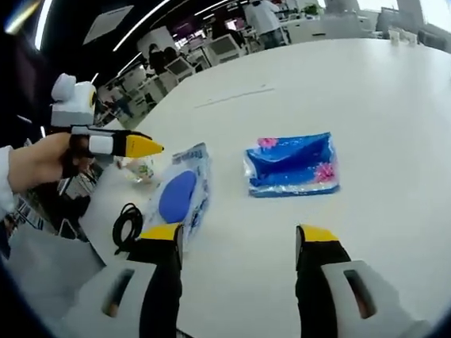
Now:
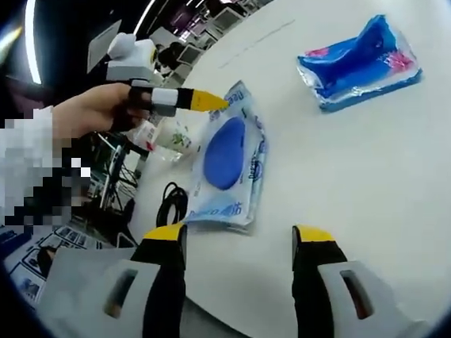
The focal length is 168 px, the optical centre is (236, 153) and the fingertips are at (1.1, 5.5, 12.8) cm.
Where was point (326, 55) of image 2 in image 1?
[273, 147]
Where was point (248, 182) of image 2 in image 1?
[188, 226]
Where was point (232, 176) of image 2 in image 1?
[178, 217]
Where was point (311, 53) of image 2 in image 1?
[263, 141]
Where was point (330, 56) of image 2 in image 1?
[272, 154]
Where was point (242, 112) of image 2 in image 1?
[197, 169]
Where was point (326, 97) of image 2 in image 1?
[255, 186]
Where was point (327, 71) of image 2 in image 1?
[264, 167]
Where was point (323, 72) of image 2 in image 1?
[261, 167]
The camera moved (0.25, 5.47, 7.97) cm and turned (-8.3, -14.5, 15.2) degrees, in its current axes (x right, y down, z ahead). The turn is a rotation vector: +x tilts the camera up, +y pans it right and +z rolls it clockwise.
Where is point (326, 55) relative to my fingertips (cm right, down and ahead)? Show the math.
Same point in image 1: (273, 147)
Lens distortion: too large to triangulate
Depth by eye ≈ 17.1 cm
Right of the camera ≈ 11.8 cm
Down from the camera ≈ -13.0 cm
From the fingertips = (right, down, depth) - fingertips = (11.8, -13.0, 17.1) - (1.1, 5.5, 12.8) = (10.7, -18.5, 4.3) cm
Between the fingers? no
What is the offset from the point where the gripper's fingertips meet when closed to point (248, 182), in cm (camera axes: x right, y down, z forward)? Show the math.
Same point in image 1: (188, 226)
Lens distortion: too large to triangulate
Depth by eye ≈ 17.6 cm
Right of the camera = (x - centre x) · depth / focal length = (248 - 236) · 17.6 / 168 = 1.3 cm
Down from the camera = (y - centre y) · depth / focal length = (182 - 153) · 17.6 / 168 = 3.0 cm
From the fingertips = (right, down, depth) - fingertips = (1.3, 3.0, 17.6) - (1.1, 5.5, 12.8) = (0.2, -2.5, 4.8) cm
Between the fingers? no
